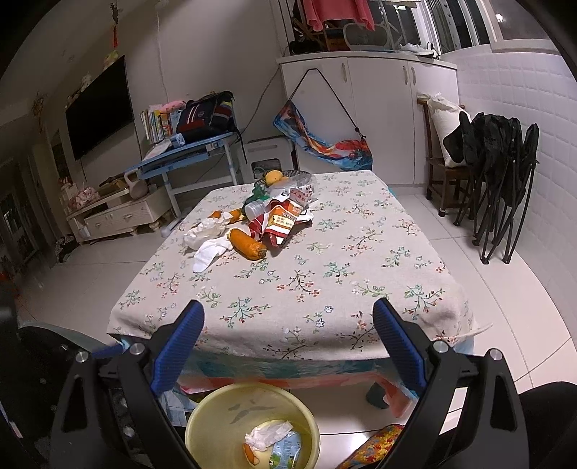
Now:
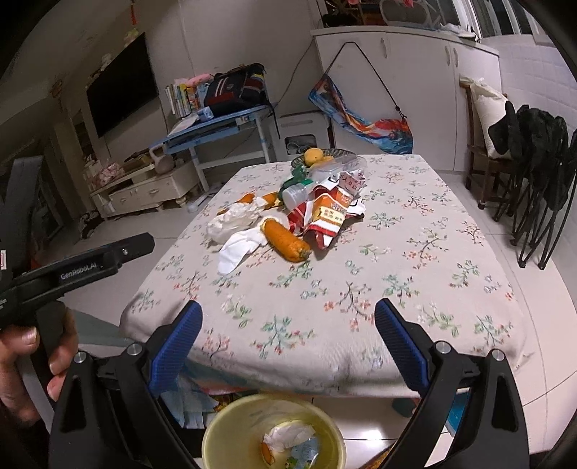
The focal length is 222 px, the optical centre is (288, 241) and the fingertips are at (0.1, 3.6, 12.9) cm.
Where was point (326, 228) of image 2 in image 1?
[278, 231]
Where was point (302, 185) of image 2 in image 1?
[261, 201]
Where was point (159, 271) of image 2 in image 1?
[143, 275]
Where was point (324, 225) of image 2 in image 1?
[276, 229]
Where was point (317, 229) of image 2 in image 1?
[271, 232]
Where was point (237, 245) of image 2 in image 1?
[208, 249]
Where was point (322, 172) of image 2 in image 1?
[277, 189]
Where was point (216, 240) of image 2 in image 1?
[191, 247]
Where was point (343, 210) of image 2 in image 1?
[293, 217]
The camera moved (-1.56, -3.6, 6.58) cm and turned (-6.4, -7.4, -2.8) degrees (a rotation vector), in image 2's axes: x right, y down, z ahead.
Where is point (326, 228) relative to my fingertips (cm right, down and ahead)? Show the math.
Match in image 1: (278, 231)
Lens distortion: small
With the camera's turn undone = (278, 231) rotated by (6.4, 7.4, 2.8) degrees = (308, 206)
Shift in y = 206 − 228 = -22 px
Pixels from centre = 206 − 241 = -35 px
Depth = (focal length × move down − pixels from centre × move ahead) ÷ shift = (222 × (-3.6) − (-35) × 6.58) ÷ (-22) = (-799.2 − (-230.3)) ÷ (-22) = -568.9 ÷ (-22) = 25.9 cm
Right of the camera = (x − centre x) × depth ÷ focal length = (326 − 288) × 25.9 ÷ 222 = 4.4 cm
Down from the camera = (y − centre y) × depth ÷ focal length = (228 − 241) × 25.9 ÷ 222 = -1.5 cm
Offset = (right, down, depth) − fingertips = (4.4, -1.5, 25.9) − (0.1, 3.6, 12.9) = (4.3, -5.1, 13.0) cm
Between the fingers? no
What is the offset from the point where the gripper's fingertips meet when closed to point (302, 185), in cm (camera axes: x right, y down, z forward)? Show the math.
Match in image 1: (261, 201)
Lens distortion: too large to triangulate
Estimated depth ≈ 33.3 cm
Right of the camera ≈ 2.1 cm
Down from the camera ≈ -8.6 cm
Offset = (right, down, depth) − fingertips = (2.1, -8.6, 33.3) − (0.1, 3.6, 12.9) = (2.0, -12.2, 20.4) cm
Between the fingers? no
